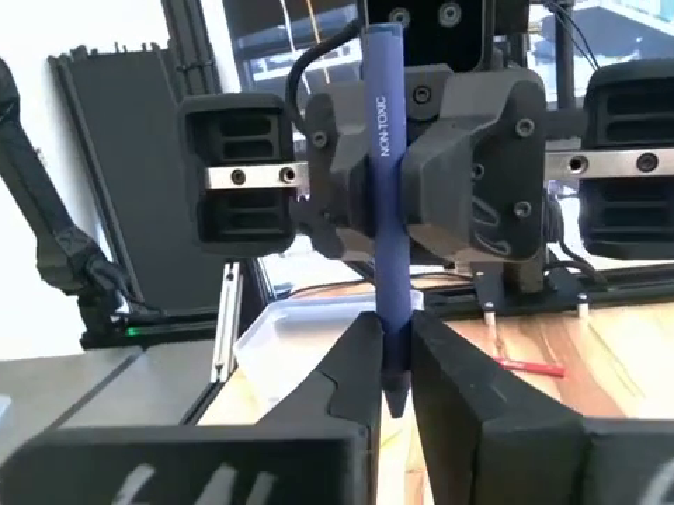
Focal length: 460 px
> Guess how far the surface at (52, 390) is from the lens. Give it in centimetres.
Its depth is about 222.2 centimetres.
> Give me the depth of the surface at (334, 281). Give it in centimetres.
Roughly 70.6 centimetres.
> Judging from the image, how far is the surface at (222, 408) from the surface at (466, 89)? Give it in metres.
roughly 0.426 metres
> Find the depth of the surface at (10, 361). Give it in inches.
Roughly 104.4 inches from the viewpoint.
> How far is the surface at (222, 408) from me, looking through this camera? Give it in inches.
The depth is 18.6 inches.
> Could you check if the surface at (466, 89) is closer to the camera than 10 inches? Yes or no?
Yes
